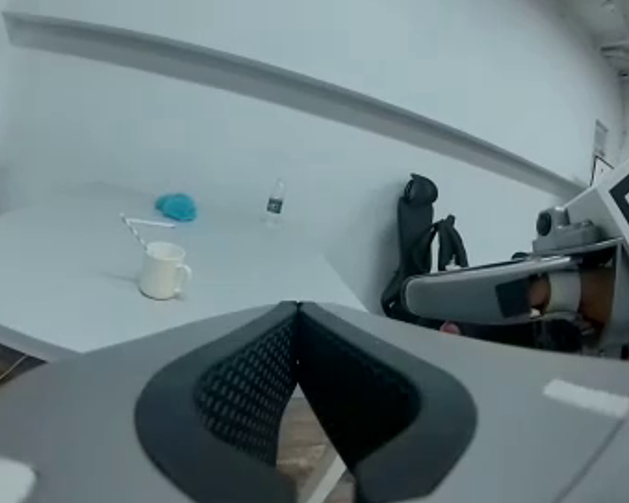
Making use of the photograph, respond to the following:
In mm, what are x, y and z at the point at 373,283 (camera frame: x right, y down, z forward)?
(384, 211, 1860)

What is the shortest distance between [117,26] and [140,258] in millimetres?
1107

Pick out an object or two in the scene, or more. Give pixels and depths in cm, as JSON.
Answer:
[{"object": "cup", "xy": [164, 270], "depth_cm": 50.7}]

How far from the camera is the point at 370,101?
134.9 cm

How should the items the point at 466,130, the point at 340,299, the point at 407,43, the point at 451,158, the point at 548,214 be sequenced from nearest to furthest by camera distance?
the point at 548,214 → the point at 340,299 → the point at 407,43 → the point at 466,130 → the point at 451,158

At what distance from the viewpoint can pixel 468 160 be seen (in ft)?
5.799

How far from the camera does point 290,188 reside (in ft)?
4.804

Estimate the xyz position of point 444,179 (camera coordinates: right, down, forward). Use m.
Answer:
(0.877, -0.449, 1.753)

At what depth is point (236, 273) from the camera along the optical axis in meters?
0.728

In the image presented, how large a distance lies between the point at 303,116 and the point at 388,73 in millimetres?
516

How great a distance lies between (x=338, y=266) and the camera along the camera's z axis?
1731 mm

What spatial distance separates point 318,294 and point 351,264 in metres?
1.028

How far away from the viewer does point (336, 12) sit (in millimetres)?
1053

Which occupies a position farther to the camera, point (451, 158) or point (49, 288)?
point (451, 158)

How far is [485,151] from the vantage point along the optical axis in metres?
1.788

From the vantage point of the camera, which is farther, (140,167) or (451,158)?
(451,158)

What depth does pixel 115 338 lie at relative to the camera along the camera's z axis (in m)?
0.395

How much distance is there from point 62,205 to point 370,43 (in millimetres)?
1532
